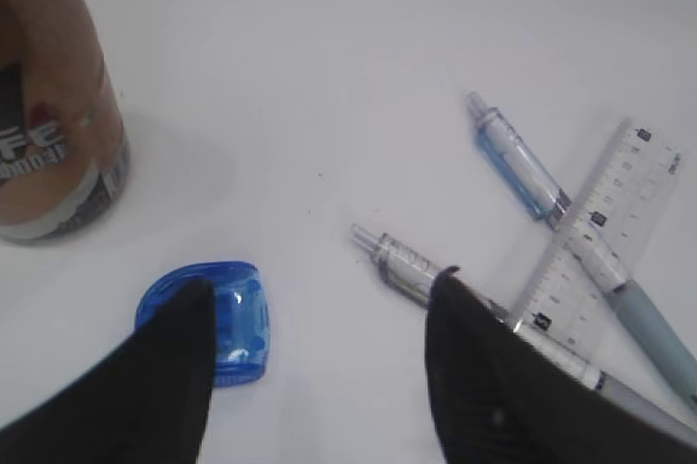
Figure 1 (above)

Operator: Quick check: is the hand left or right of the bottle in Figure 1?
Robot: right
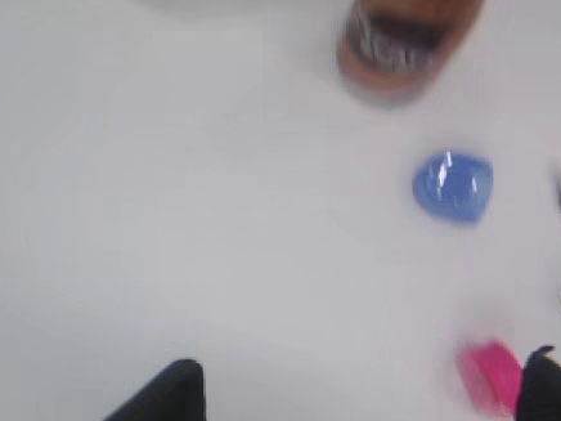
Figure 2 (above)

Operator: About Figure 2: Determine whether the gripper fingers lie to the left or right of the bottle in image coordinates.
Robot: left
